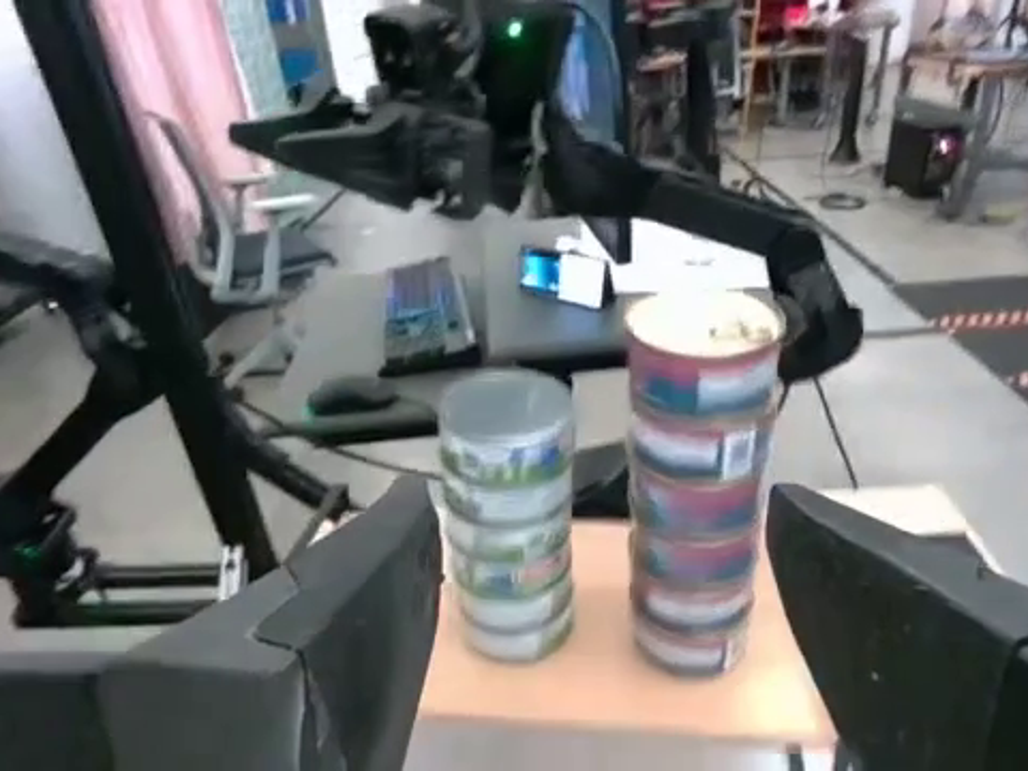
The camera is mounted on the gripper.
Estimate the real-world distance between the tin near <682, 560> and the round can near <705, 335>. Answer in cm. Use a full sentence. The vector from the tin near <682, 560> to the round can near <705, 335> has a length of 13.9 cm.
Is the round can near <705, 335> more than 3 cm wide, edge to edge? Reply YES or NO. YES
